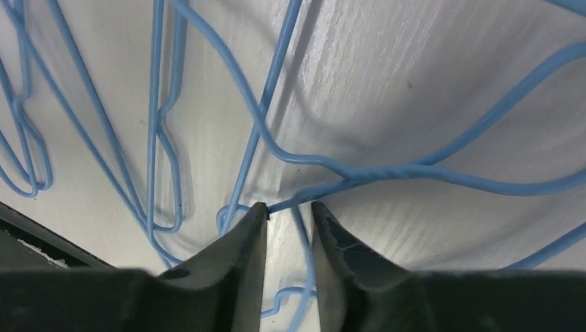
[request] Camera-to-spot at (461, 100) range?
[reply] Approx. 10.6 centimeters.
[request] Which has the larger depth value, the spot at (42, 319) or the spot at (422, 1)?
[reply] The spot at (422, 1).
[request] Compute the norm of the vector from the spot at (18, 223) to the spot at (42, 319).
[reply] Approx. 35.5 centimeters.
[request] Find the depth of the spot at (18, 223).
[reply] Approx. 30.4 centimeters.
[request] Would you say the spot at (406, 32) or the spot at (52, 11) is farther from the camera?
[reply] The spot at (52, 11).
